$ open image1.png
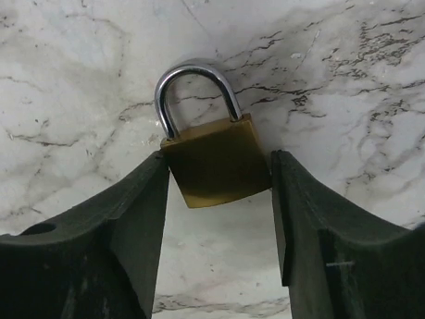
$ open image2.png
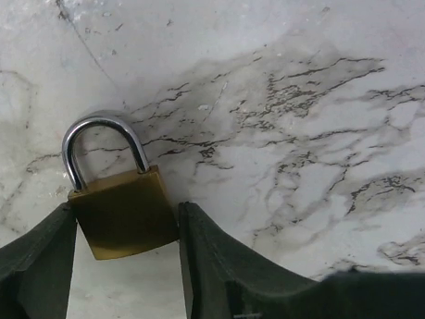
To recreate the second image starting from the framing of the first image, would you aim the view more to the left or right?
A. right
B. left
A
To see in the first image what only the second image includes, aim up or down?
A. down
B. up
B
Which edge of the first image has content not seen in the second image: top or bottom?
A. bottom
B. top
A
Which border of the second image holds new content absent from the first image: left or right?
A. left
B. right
B
